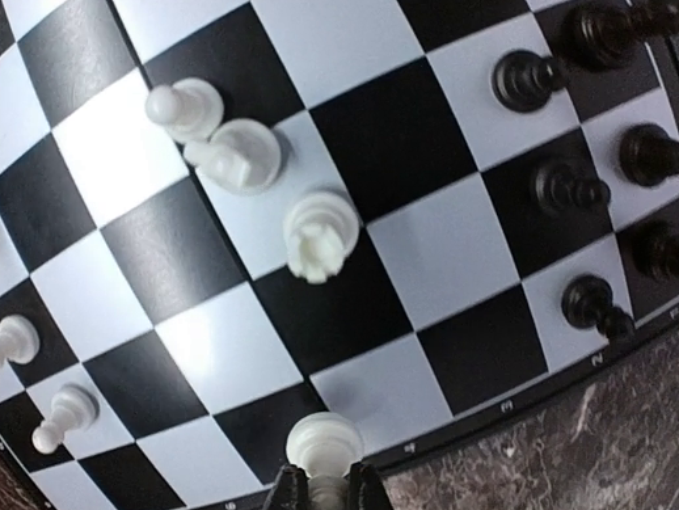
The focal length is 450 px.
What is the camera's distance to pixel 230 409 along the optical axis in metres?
0.124

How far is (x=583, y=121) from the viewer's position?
0.336 feet

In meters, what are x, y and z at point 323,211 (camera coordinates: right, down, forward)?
(-0.004, -0.010, 0.101)

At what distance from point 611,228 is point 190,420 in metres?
0.135

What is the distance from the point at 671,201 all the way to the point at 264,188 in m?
0.116

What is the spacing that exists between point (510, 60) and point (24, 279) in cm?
14.9

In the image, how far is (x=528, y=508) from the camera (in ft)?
0.509

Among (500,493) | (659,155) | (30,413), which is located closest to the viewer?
(659,155)

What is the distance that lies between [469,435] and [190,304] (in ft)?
0.296

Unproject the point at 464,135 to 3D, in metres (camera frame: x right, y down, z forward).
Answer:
(0.031, -0.029, 0.104)

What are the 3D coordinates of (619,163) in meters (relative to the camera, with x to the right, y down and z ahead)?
(0.076, -0.025, 0.105)

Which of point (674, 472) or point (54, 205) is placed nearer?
point (54, 205)

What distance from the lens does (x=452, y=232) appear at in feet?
0.361

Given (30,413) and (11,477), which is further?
(11,477)

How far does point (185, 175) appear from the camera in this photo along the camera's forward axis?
10.7 cm

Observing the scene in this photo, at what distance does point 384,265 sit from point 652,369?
118mm

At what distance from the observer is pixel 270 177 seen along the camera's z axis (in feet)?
0.334

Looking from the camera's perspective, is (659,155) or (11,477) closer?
(659,155)

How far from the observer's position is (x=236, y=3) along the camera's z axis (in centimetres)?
9.6

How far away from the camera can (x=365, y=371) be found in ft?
0.394

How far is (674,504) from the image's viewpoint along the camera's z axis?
160 mm

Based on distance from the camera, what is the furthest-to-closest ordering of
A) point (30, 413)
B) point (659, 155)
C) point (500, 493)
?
point (500, 493), point (30, 413), point (659, 155)

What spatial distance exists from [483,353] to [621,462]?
0.105m
